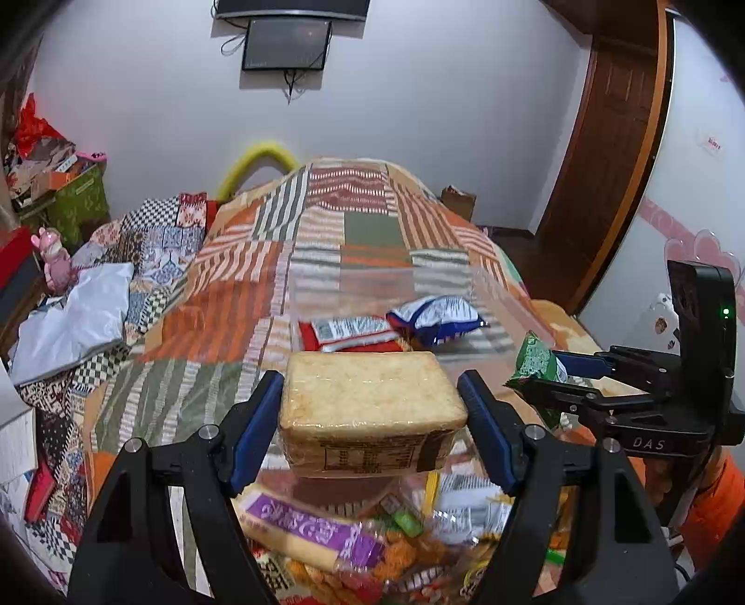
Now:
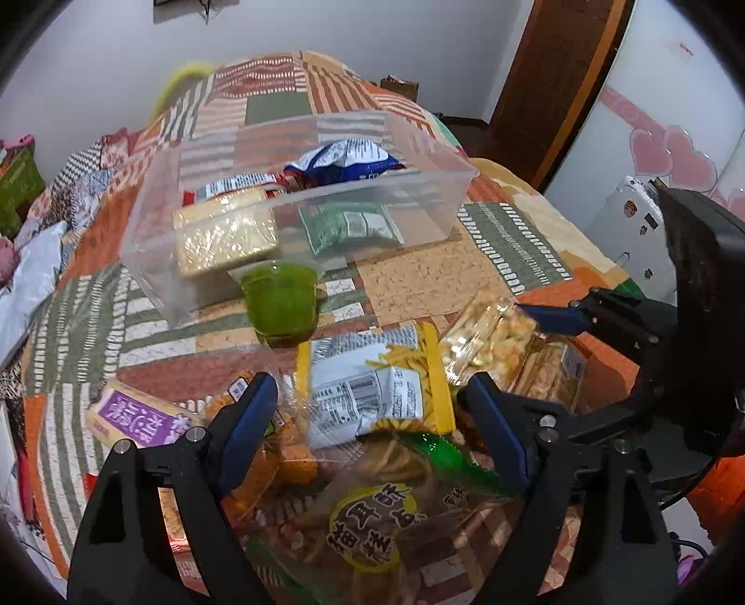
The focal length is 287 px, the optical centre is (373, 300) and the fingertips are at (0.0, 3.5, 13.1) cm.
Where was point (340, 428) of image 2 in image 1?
[456, 533]
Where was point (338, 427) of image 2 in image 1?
[455, 533]
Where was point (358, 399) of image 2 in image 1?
[472, 517]
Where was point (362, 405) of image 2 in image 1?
[474, 522]
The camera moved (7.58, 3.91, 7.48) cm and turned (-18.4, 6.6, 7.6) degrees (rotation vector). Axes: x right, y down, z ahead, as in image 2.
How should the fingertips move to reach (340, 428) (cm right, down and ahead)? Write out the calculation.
Match in image 1: (456, 533)
Lens distortion: too large to triangulate
Depth by eye: about 11.9 cm
Right of the camera: about -1.5 cm
Down from the camera: about 5.8 cm
From the fingertips = (right, down, depth) - fingertips = (-1.5, 5.8, 11.9) - (0.0, 3.5, 13.1) = (-1.5, 2.3, -1.2) cm
Would the fingertips close on that exact spot? no
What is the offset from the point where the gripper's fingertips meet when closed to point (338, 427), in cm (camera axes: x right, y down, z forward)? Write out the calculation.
Match in image 1: (455, 533)
Lens distortion: too large to triangulate
Depth by eye: about 12.0 cm
Right of the camera: about -1.6 cm
Down from the camera: about 5.8 cm
From the fingertips = (right, down, depth) - fingertips = (-1.6, 5.8, 12.0) - (0.0, 3.5, 13.1) = (-1.6, 2.3, -1.1) cm
Would the fingertips close on that exact spot? no
